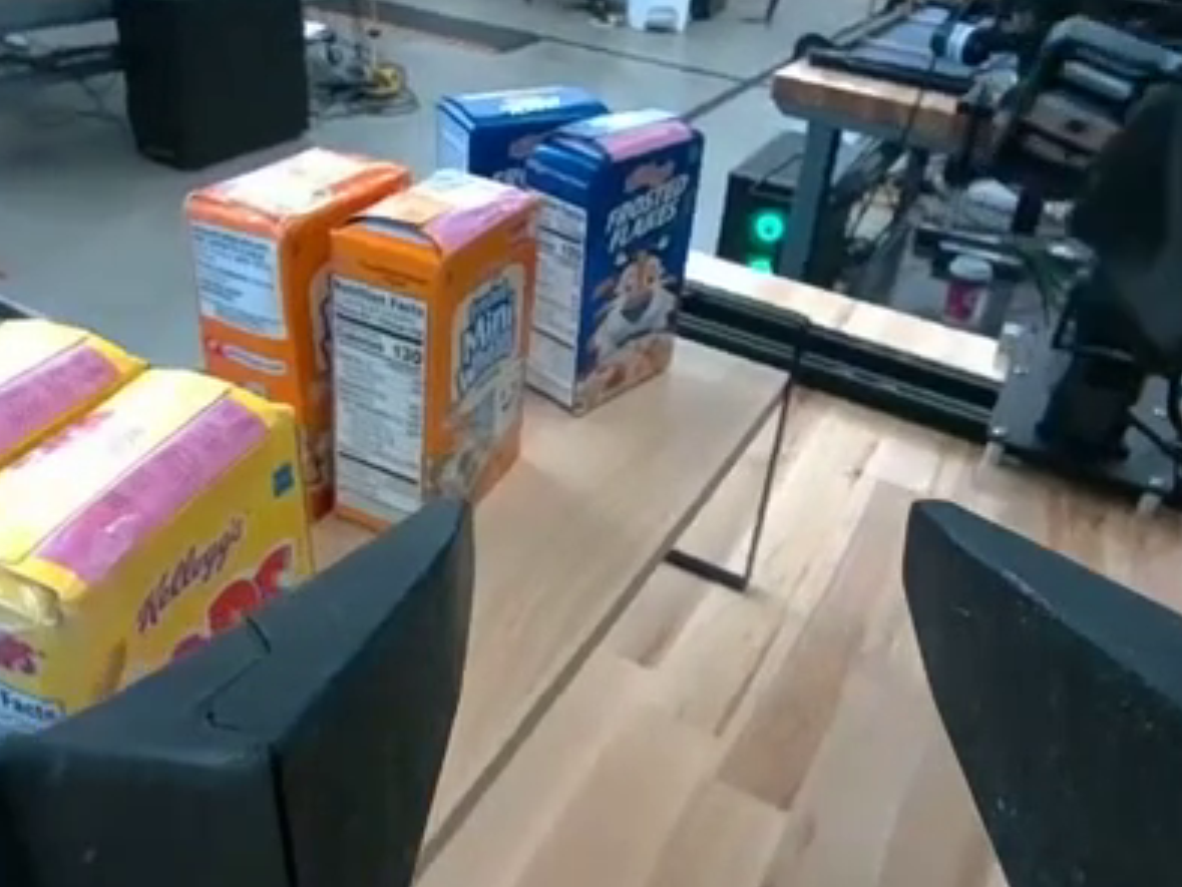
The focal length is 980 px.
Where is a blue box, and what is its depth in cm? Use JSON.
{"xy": [618, 163], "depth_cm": 39.7}
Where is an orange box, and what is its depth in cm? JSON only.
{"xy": [437, 248], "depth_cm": 30.2}
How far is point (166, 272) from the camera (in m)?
2.689
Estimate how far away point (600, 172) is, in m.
0.393
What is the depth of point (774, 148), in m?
2.469
